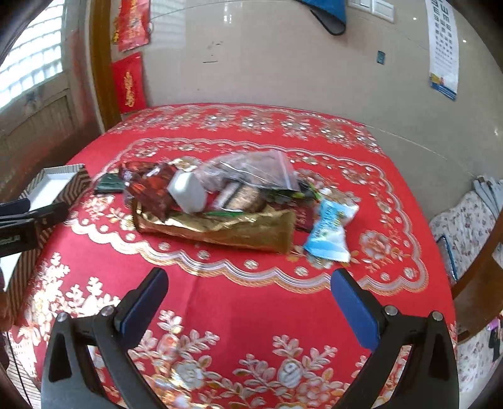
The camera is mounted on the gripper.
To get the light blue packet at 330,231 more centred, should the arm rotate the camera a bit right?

Yes.

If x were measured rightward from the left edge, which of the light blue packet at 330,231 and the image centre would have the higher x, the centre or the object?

The object.

